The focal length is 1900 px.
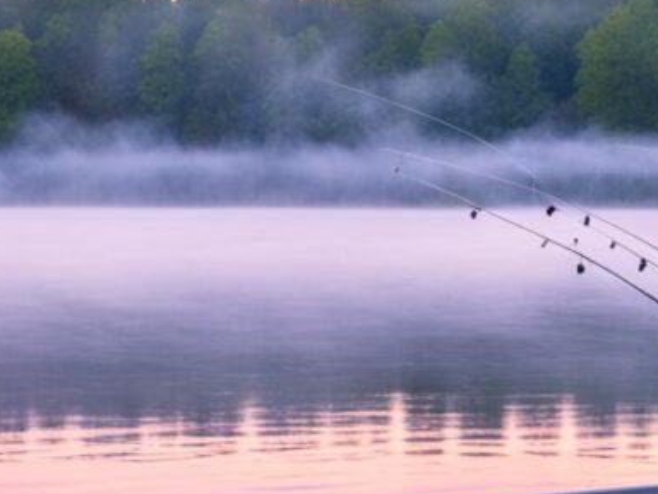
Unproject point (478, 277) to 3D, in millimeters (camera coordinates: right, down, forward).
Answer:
(5704, 1144, 72012)

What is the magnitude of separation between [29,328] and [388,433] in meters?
22.1

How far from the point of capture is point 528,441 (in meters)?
21.9

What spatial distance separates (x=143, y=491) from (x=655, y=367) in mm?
17895

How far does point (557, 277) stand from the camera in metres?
73.7

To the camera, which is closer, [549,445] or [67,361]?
[549,445]

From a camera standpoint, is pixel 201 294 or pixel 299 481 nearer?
pixel 299 481

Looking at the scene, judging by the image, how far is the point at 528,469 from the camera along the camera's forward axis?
63.6 feet

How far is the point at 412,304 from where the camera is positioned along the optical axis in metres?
53.8

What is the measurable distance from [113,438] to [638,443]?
6095 millimetres

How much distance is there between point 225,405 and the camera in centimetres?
2638

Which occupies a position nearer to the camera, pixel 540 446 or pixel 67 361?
pixel 540 446

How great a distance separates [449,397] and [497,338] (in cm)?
1304

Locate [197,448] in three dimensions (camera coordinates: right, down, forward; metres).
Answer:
(-1.44, 2.22, 20.92)

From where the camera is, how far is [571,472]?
19173 millimetres

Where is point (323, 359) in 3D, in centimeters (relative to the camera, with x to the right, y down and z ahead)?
(-11, 209, 3529)

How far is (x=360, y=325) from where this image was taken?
4492 centimetres

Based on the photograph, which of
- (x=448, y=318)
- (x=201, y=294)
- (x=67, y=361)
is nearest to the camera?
(x=67, y=361)

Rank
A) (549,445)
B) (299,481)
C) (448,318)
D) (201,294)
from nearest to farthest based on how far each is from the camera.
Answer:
(299,481) → (549,445) → (448,318) → (201,294)

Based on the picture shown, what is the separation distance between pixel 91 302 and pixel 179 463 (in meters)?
34.4

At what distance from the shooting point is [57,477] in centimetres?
1840

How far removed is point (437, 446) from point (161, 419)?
4.55 metres

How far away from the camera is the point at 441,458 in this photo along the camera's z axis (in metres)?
20.1
